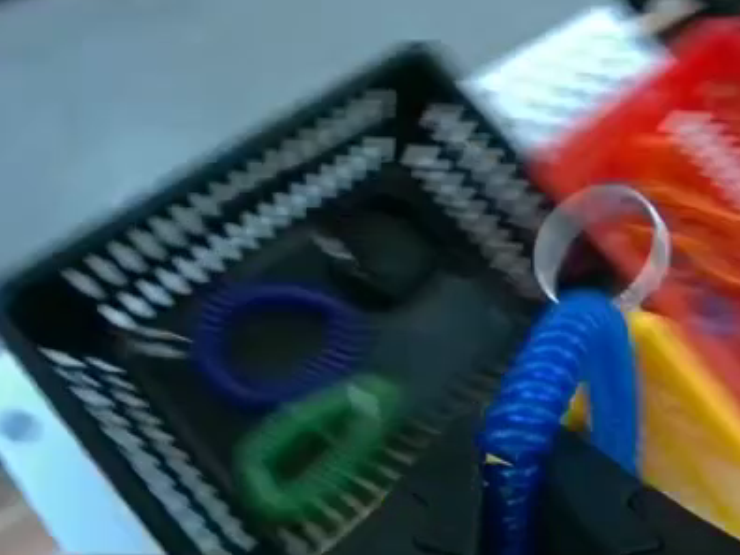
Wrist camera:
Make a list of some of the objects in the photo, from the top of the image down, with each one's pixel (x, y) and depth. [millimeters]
1. purple coiled ring: [348, 331]; 218 mm
2. green carabiner: [307, 453]; 205 mm

